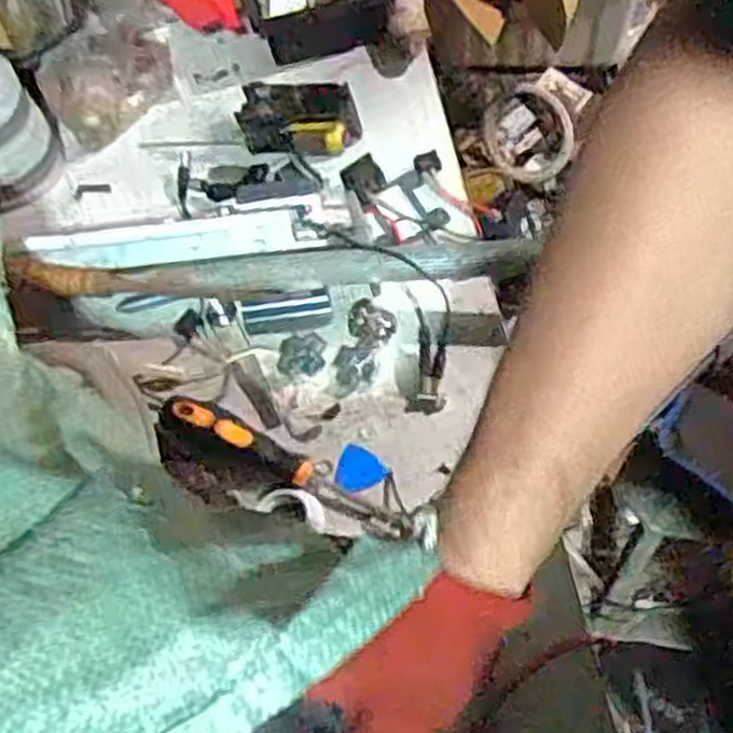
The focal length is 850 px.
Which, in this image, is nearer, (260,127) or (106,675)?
(106,675)

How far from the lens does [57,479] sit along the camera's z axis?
0.365 metres

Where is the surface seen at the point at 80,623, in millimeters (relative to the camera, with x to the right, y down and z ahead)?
(-90, 85, 301)

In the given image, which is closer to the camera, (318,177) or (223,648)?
(223,648)

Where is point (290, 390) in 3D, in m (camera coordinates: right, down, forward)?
(-0.048, 0.018, 0.627)

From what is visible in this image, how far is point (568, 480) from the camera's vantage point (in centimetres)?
33.7

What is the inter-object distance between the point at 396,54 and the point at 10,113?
0.307 metres

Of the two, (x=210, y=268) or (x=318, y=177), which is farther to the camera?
(x=318, y=177)

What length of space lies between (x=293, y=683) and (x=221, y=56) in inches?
24.72

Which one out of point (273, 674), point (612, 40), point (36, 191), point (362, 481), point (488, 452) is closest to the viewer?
point (273, 674)

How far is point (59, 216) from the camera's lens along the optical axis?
73.9 centimetres

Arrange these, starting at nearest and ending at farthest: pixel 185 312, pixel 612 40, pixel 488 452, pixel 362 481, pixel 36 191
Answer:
pixel 488 452, pixel 362 481, pixel 185 312, pixel 36 191, pixel 612 40

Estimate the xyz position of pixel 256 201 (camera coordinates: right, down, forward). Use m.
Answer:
(-0.076, -0.124, 0.679)

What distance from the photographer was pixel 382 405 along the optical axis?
0.611 meters

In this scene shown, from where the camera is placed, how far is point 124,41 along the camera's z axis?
779 millimetres

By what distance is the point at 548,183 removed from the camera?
1499 mm

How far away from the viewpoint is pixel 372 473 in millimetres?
585

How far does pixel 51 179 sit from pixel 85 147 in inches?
1.50

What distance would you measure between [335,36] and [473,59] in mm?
957

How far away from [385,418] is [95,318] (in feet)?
0.750

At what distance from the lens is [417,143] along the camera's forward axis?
71.7 centimetres

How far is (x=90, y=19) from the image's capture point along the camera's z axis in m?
0.767

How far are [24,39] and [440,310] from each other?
402 mm
